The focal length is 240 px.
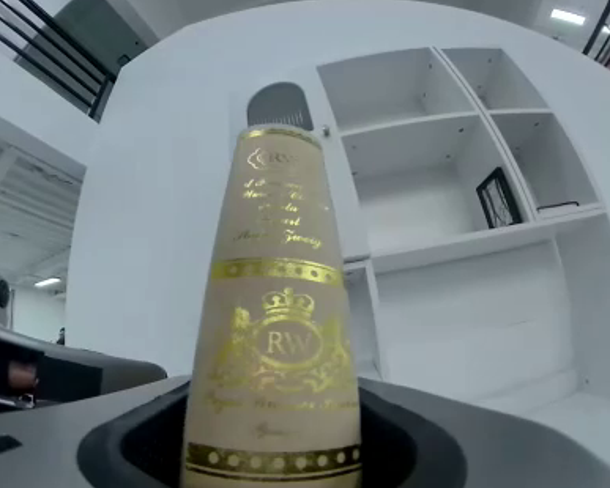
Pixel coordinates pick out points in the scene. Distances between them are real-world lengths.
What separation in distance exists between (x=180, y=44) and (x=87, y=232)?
1.744m

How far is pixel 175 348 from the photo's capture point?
77.5 centimetres

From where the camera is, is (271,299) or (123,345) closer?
(271,299)

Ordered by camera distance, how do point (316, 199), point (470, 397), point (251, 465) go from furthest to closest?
1. point (470, 397)
2. point (316, 199)
3. point (251, 465)

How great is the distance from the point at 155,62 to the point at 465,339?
276.0cm

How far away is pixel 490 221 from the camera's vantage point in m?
0.573

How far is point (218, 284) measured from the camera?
0.273 ft

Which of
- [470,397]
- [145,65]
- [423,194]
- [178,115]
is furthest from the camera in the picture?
[145,65]

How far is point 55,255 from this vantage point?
103.99 inches

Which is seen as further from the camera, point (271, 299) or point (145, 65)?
point (145, 65)

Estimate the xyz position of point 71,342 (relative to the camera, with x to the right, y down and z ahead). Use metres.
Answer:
(-1.310, 0.549, 0.909)

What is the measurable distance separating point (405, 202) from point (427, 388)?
22.63 inches

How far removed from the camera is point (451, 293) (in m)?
0.658

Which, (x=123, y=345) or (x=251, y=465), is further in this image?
(x=123, y=345)

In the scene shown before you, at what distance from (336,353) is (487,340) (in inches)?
30.75

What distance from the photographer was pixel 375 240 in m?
0.755

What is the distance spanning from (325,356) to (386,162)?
762 mm

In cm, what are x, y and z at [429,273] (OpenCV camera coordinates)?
(37.8, 8.4, 68.9)

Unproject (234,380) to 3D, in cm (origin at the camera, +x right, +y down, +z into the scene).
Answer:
(-2.0, 3.9, 6.0)

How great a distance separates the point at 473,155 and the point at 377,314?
0.554 m

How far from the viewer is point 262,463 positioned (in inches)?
1.98

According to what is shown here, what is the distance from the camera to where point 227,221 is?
9.8 cm

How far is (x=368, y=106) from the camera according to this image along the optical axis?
85.9 centimetres
